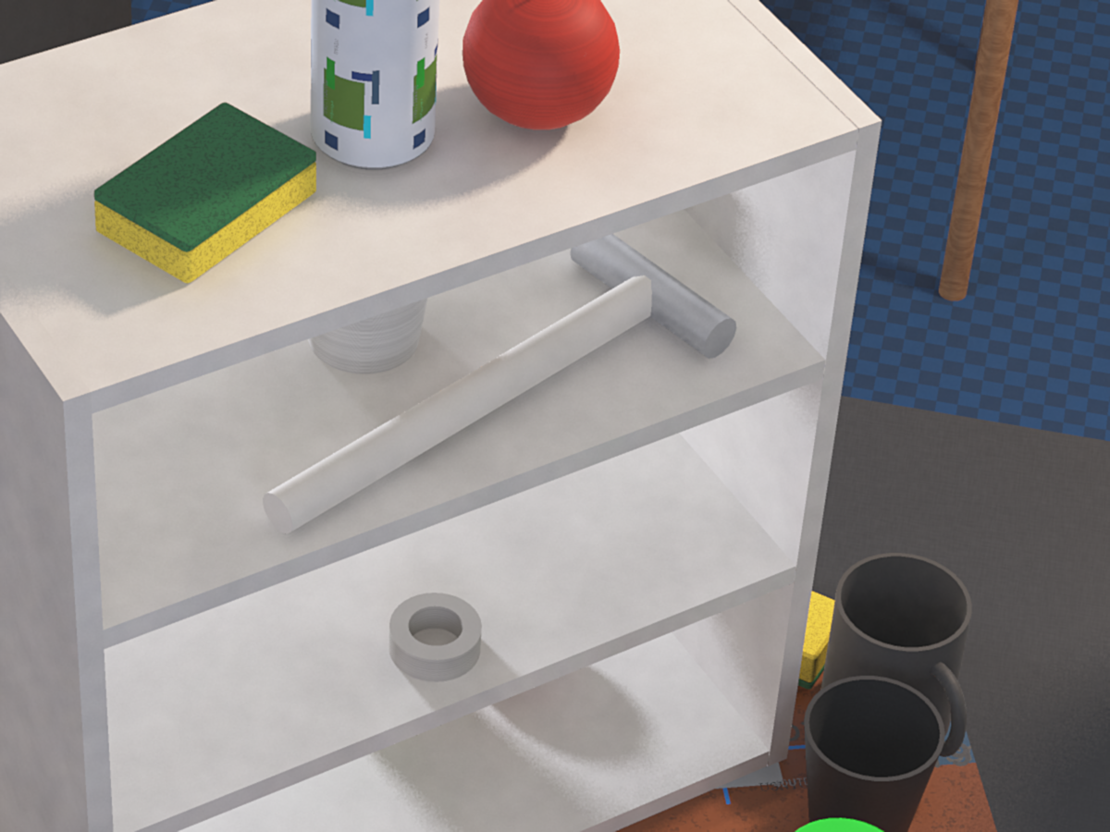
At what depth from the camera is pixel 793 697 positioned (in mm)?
2199

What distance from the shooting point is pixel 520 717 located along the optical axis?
2.234m

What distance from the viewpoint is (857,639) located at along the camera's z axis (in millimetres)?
2185

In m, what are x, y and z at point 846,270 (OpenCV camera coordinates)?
(0.164, -0.082, 1.952)

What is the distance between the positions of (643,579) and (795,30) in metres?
1.824

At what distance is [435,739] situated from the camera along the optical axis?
2217 mm

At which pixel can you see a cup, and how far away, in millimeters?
(870, 752), 2196 millimeters

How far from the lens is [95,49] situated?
1.895 meters

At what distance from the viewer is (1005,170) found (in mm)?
3668

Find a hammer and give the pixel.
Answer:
(511,376)

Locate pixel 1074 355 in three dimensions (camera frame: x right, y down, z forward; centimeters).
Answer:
(51.7, -6.0, 345.8)

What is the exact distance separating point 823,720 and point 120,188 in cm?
63.6

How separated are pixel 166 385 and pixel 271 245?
0.107m

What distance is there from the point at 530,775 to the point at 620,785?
0.057 metres

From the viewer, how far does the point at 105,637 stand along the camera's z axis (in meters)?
1.815

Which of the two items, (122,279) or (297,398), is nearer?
(122,279)

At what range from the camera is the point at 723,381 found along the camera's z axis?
6.485 ft

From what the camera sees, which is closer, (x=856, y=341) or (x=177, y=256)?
(x=177, y=256)

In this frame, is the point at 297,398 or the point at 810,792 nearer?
the point at 297,398
